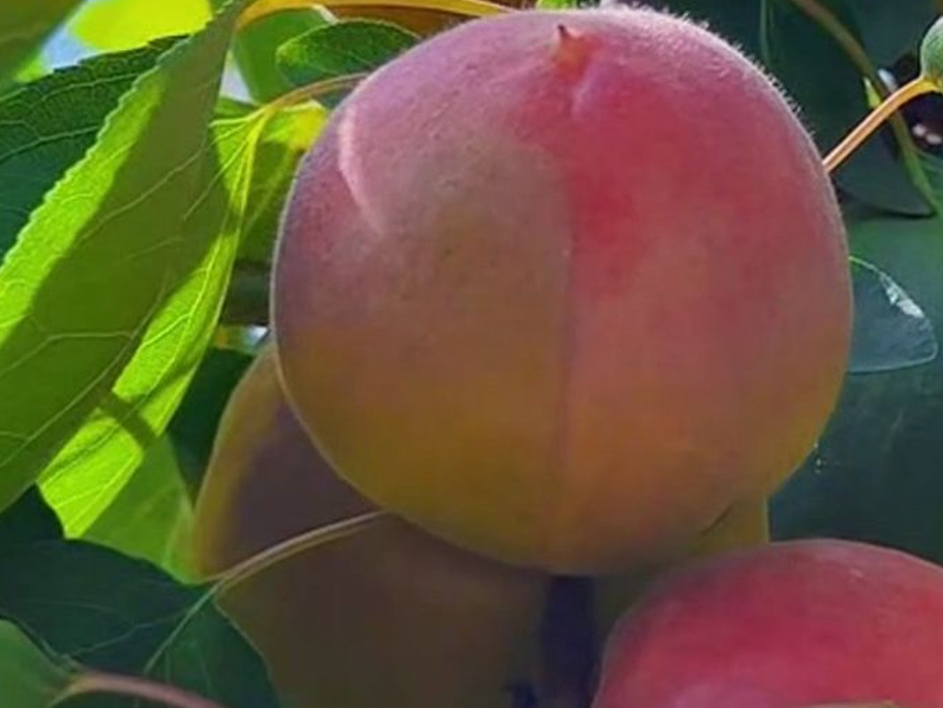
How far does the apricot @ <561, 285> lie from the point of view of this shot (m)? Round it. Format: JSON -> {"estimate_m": 0.33}
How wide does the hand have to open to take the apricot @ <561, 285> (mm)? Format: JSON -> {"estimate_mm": 46}
